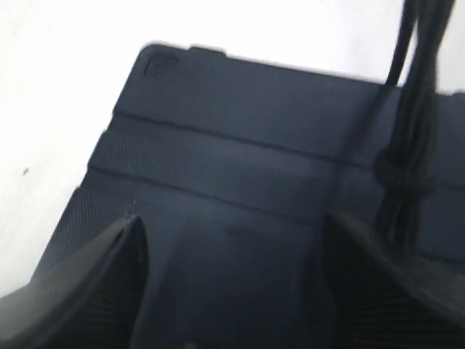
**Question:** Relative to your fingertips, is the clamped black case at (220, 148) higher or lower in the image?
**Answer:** In the image, the clamped black case at (220, 148) appears higher than the fingertips.

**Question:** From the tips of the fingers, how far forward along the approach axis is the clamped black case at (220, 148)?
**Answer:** The clamped black case at (220, 148) is 9.4 cm ahead.

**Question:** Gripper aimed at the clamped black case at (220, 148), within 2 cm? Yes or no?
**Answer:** Yes

